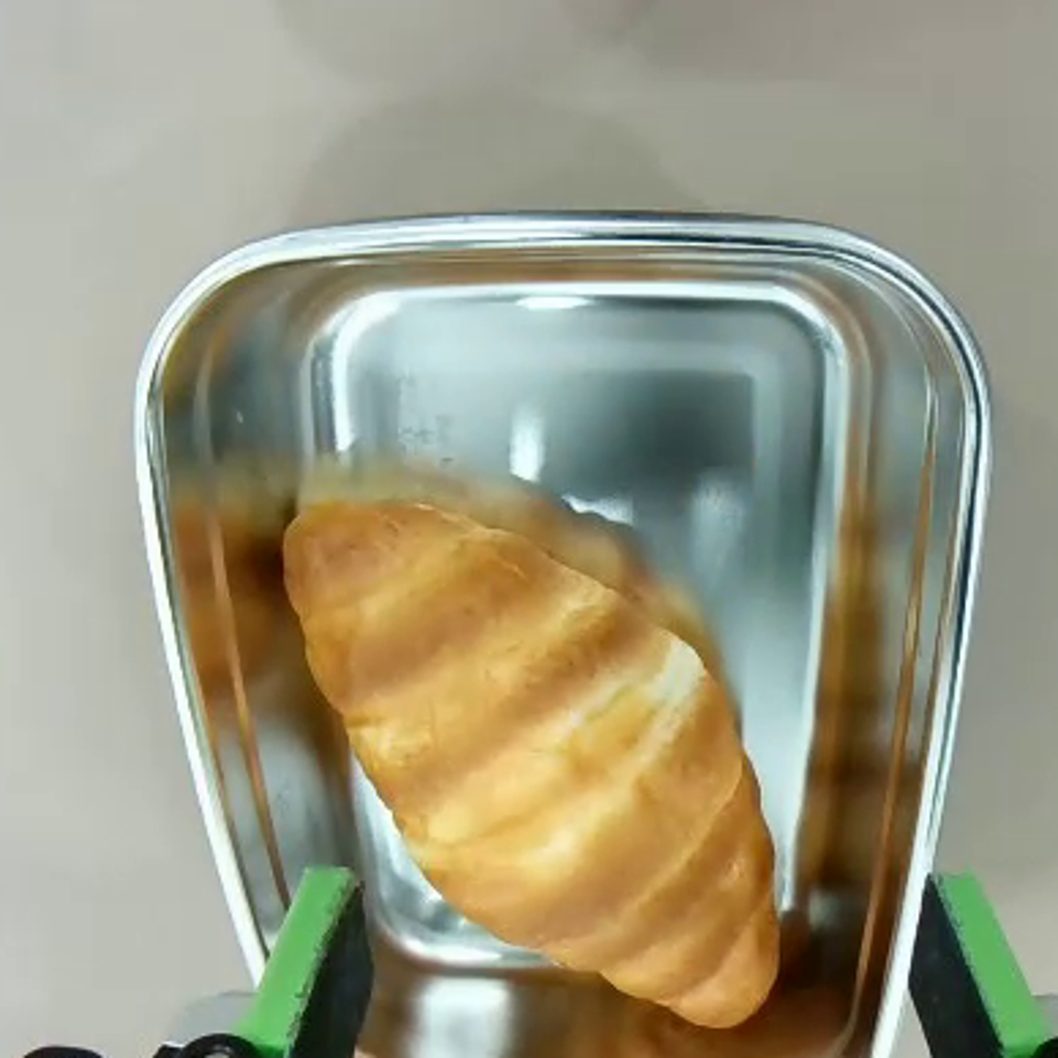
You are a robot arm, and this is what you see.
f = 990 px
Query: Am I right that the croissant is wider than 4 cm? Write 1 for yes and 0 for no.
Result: 1
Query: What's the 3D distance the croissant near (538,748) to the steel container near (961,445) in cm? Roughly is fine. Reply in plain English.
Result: The estimated distance from the steel container to the croissant is 9 cm.
